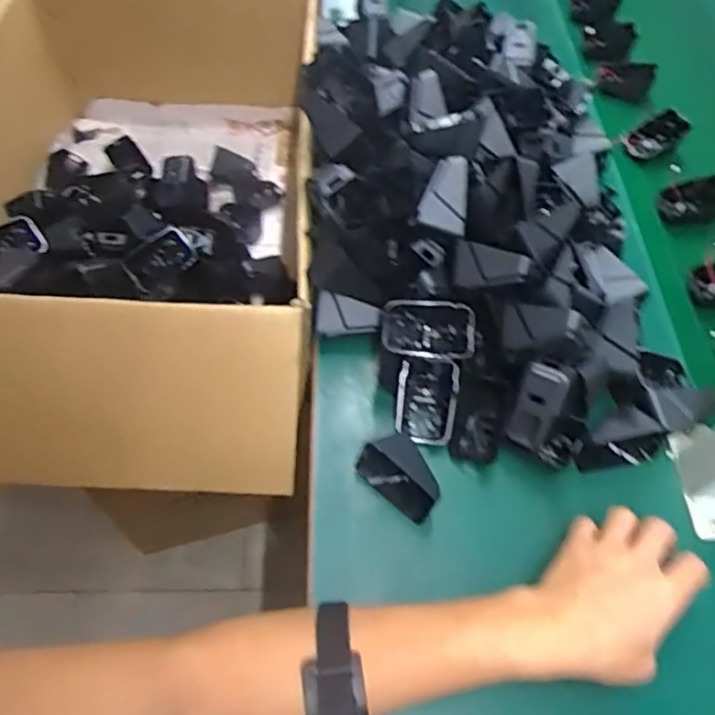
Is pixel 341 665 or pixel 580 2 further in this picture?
pixel 580 2

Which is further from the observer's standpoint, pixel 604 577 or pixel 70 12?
pixel 70 12

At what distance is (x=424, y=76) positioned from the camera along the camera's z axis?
1.881 ft

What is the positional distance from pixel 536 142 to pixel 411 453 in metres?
0.37

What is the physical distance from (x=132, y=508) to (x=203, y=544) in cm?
15.6

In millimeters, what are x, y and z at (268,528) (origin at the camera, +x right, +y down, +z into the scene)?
(-181, 346, 1232)

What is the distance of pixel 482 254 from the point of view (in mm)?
496

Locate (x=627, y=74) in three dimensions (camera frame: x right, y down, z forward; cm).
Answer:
(35.9, -37.6, 80.8)

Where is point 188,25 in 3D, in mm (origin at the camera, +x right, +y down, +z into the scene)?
(-222, -437, 799)

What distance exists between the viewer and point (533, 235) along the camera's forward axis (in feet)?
1.68

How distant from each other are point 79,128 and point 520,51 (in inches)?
24.14

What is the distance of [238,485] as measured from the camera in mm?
549

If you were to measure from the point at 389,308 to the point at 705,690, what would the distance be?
36.9 cm

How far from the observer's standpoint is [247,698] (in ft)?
1.19

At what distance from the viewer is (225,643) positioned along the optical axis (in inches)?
14.69

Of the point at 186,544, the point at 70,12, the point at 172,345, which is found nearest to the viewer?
the point at 172,345

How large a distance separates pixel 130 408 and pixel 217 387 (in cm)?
8.0

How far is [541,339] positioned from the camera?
47.3 cm

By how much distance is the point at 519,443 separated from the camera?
0.49 m

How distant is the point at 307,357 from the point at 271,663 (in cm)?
24.5

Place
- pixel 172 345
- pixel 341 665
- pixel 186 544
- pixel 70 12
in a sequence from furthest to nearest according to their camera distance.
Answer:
pixel 186 544
pixel 70 12
pixel 172 345
pixel 341 665

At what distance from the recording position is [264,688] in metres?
0.36

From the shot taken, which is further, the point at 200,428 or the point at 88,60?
the point at 88,60
